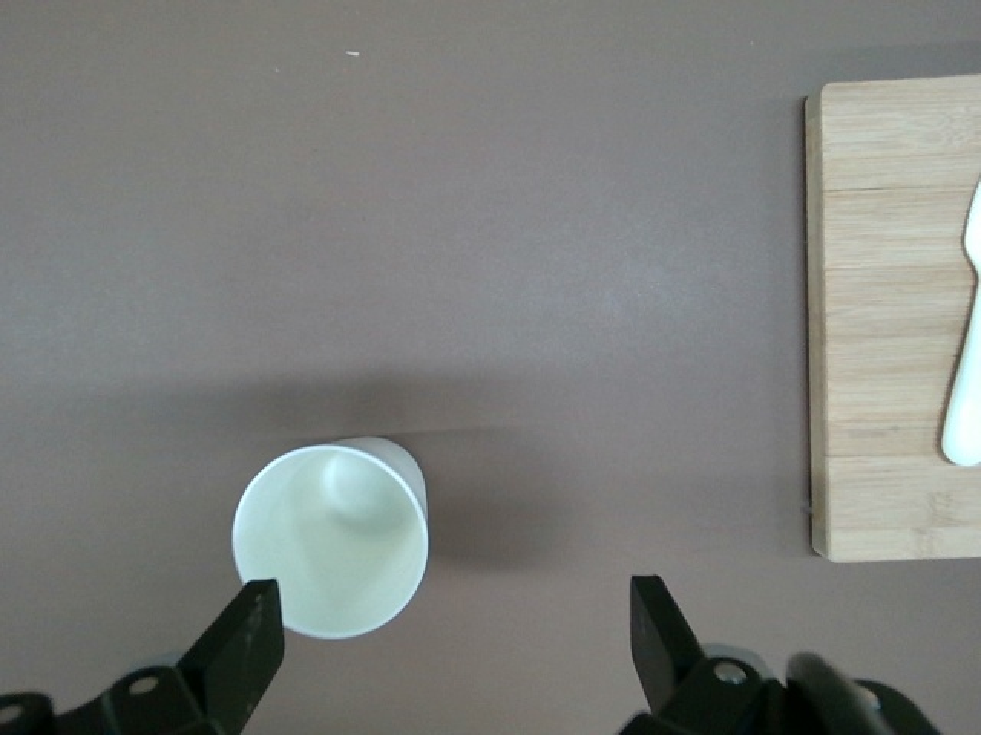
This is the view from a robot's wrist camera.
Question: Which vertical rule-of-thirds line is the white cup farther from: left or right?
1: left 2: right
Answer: 2

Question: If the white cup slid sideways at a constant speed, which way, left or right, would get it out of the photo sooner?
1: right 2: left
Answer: 2

